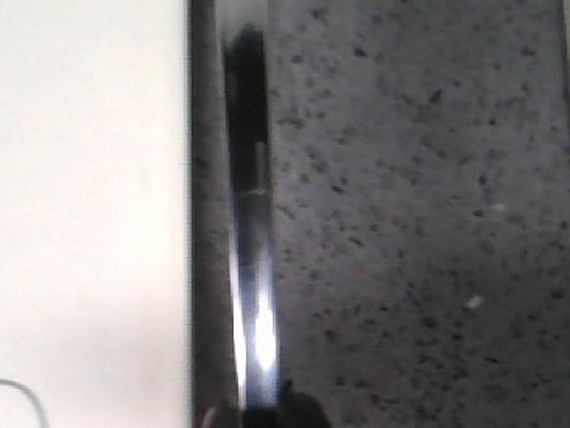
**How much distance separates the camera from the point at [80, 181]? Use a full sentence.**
The distance from the camera to the point at [80, 181] is 19.6 centimetres.

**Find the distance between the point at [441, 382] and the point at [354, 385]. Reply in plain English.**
Straight-line distance, the point at [441, 382] to the point at [354, 385]: 2.1 centimetres.

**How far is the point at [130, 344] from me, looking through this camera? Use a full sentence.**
The camera sees the point at [130, 344] at a depth of 19.3 centimetres.

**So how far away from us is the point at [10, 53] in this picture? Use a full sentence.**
The distance between the lens and the point at [10, 53] is 19.9 centimetres.

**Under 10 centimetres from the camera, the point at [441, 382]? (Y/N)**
N

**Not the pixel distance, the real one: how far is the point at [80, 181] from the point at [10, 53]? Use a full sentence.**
The point at [80, 181] and the point at [10, 53] sit about 3.8 centimetres from each other.

